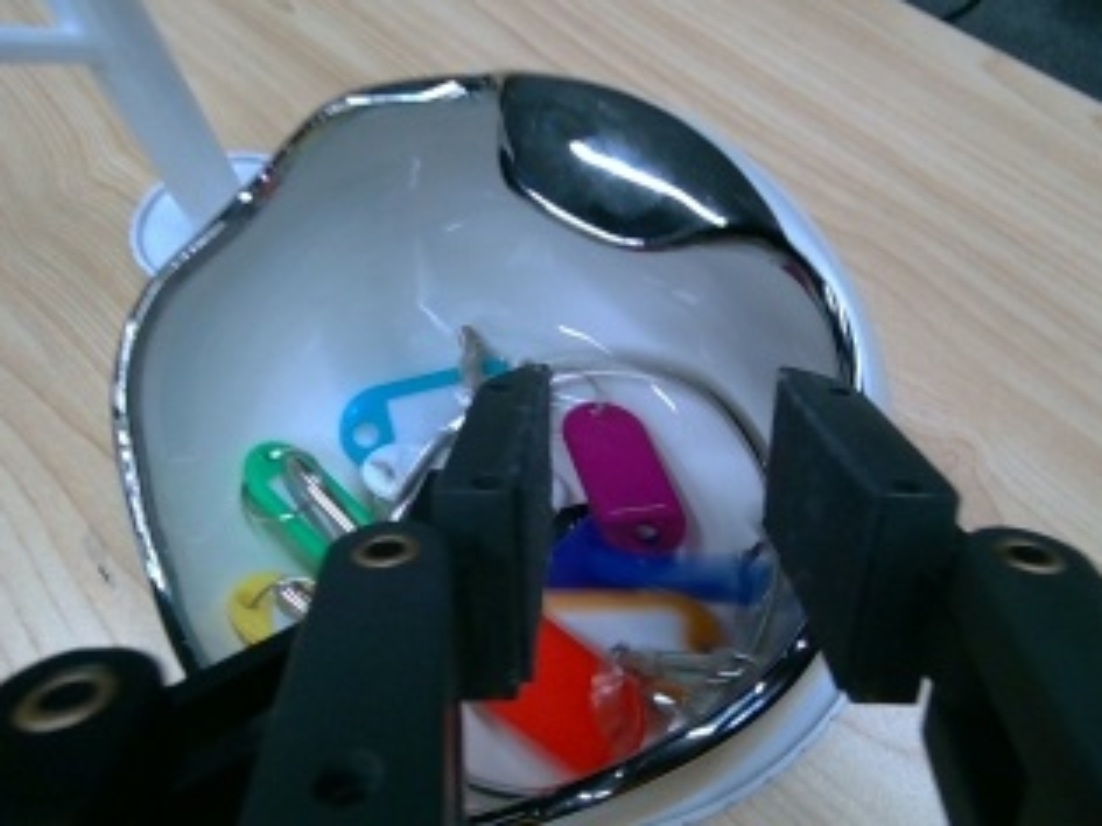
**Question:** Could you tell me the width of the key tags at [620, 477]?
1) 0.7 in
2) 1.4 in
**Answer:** 1) 0.7 in

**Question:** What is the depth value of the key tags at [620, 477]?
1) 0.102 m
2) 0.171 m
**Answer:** 2) 0.171 m

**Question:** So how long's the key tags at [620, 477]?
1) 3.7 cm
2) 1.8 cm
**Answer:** 1) 3.7 cm

